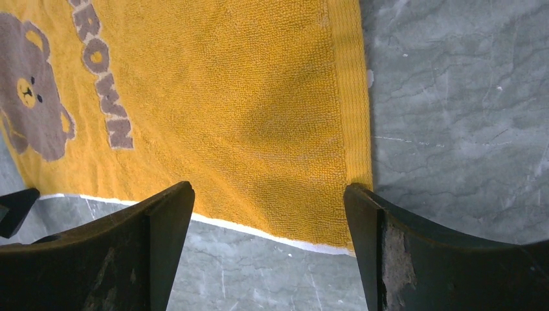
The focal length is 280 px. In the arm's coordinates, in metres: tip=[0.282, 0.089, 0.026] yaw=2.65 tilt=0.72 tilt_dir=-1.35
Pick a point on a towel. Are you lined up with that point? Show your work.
Towel: pixel (202, 92)
Going straight down, the gripper lands at: (287, 175)
Error right in the picture ≈ -0.062 m
Error up in the picture ≈ 0.044 m
Picture right, in the arm's axes = (cos(yaw), sin(yaw)) = (cos(2.65), sin(2.65)) = (-0.882, 0.472)
Picture up, in the arm's axes = (-sin(yaw), cos(yaw)) = (-0.472, -0.882)
Move = error right × picture right + error up × picture up = -0.062 × (-0.882, 0.472) + 0.044 × (-0.472, -0.882) = (0.034, -0.068) m
Target = tip + move = (0.282, 0.089) + (0.034, -0.068) = (0.316, 0.021) m
Distance to move = √(0.034² + (-0.068)²) = 0.076 m
Lined up (within 0.02 m)? 0.076 ≥ 0.02, so no
